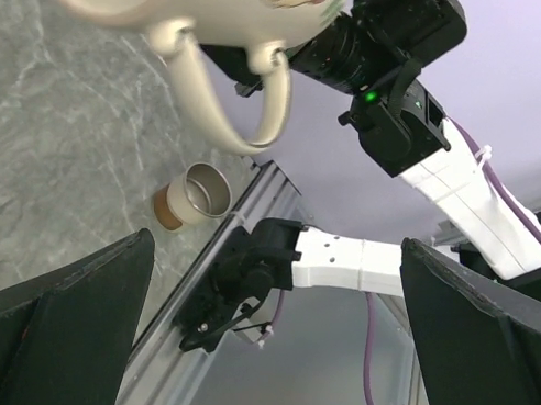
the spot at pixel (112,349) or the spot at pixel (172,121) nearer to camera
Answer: The spot at pixel (112,349).
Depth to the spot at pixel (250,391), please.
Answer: 59.1 centimetres.
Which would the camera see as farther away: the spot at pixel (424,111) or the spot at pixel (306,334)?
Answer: The spot at pixel (306,334).
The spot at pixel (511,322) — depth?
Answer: 7.6 centimetres.
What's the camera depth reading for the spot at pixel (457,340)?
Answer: 9.6 centimetres.
